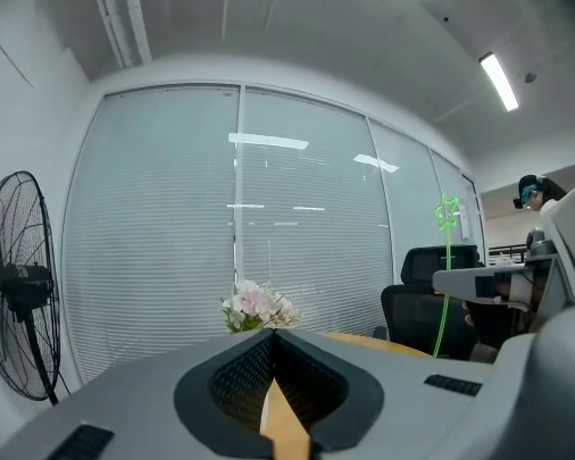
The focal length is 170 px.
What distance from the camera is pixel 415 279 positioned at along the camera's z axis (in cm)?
62.1

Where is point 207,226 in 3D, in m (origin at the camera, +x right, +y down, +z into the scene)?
(-0.422, -0.022, 0.852)

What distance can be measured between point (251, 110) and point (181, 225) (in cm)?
90.2

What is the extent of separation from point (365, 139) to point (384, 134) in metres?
0.338

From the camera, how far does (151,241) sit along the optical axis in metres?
0.745

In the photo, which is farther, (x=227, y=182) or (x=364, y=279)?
(x=364, y=279)

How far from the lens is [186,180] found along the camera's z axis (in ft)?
2.821

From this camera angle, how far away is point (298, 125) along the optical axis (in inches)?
45.39

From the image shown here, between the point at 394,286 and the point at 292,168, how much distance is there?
2.844 ft

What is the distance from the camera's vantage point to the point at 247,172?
0.967m

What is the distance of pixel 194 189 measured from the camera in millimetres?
865

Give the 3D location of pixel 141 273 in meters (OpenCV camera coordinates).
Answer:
(-0.752, 0.211, 0.698)

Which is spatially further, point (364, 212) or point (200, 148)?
point (364, 212)

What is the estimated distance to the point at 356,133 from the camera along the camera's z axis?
1.331 metres

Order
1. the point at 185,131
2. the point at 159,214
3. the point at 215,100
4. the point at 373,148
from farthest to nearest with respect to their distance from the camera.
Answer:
the point at 373,148 > the point at 215,100 > the point at 185,131 > the point at 159,214

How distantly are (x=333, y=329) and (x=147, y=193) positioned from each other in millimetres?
1360

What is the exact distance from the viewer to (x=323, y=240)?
103.6 centimetres

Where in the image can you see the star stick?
(448, 218)
